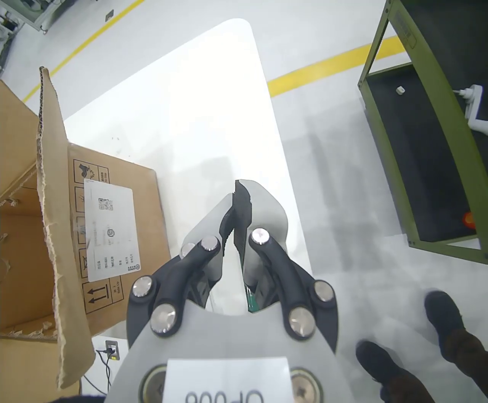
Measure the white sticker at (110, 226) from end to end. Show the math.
Actual span ~ 12.1 cm
Edges: (108, 183), (114, 276)
Span in pixels = sqrt((114 - 108)**2 + (276 - 183)**2) = 93 px
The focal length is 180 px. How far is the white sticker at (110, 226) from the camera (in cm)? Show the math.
Depth = focal length * actual span / span in pixels = 180 * 12.1 / 93 = 23.4 cm
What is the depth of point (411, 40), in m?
0.383
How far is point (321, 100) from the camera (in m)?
0.879
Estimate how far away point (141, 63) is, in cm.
135.3
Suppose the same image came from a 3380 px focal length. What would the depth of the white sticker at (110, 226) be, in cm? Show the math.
Depth = focal length * actual span / span in pixels = 3380 * 12.1 / 93 = 439.8 cm
